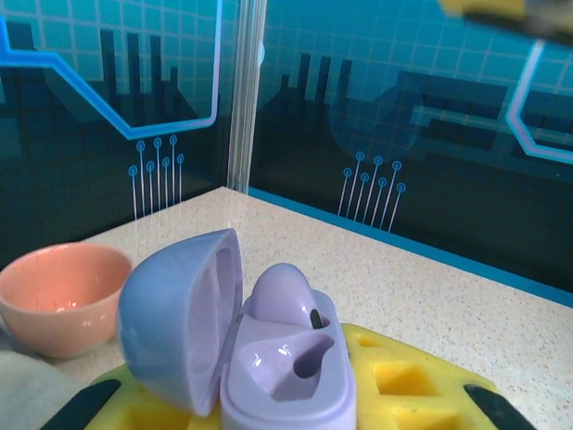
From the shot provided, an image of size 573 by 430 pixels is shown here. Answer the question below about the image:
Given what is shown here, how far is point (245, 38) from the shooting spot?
2.358 feet

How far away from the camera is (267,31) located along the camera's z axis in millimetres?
722

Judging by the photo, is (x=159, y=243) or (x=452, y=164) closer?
(x=159, y=243)

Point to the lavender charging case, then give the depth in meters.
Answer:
(286, 384), 0.059 meters

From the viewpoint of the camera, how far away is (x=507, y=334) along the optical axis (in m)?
0.470

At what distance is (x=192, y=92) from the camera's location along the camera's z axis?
66.2 cm

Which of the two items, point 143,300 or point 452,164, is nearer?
point 143,300

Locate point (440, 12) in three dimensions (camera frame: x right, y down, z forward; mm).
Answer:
(249, -326, 573)

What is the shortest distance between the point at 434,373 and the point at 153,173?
0.642 meters

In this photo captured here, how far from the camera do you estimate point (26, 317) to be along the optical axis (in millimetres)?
297

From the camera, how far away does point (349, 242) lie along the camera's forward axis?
2.135 feet

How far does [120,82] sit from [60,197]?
7.40 inches

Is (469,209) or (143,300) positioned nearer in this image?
(143,300)

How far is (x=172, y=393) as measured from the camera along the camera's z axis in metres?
0.052

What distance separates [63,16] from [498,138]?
0.652 metres

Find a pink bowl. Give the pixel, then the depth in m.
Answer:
(58, 296), 0.384 m

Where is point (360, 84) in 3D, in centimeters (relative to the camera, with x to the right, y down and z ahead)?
(13.8, -24.3, 67.0)

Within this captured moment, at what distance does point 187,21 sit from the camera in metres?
0.602

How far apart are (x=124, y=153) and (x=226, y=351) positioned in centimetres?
58.2
